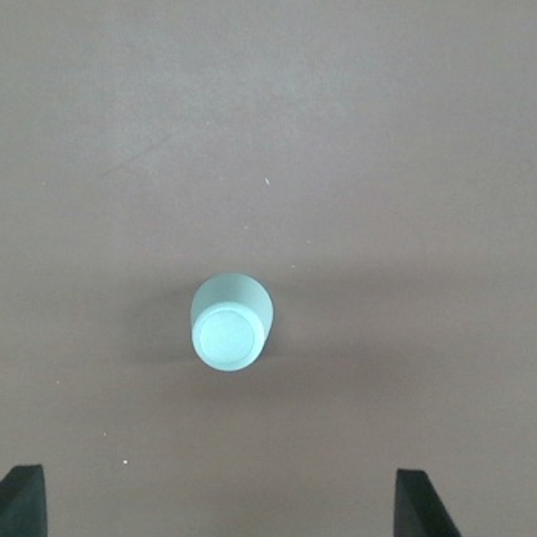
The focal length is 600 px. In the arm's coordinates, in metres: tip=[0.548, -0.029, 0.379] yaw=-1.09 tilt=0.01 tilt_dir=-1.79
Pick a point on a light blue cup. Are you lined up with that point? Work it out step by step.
Light blue cup: at (233, 304)
Spot straight below the gripper: (245, 286)
Error right in the image ≈ -0.009 m
Error up in the image ≈ -0.006 m
Image right, in the arm's axes = (cos(yaw), sin(yaw)) = (cos(-1.09), sin(-1.09)) = (0.462, -0.887)
Image up, in the arm's axes = (-sin(yaw), cos(yaw)) = (0.887, 0.462)
Move = error right · image right + error up · image up = -0.009 · (0.462, -0.887) + (-0.006) · (0.887, 0.462) = (-0.009, 0.005) m
New position = tip + move = (0.548, -0.029) + (-0.009, 0.005) = (0.539, -0.024) m
Length of the move = √((-0.009)² + 0.005²) = 0.010 m
Lined up (within 0.02 m)? 0.010 < 0.02, so yes
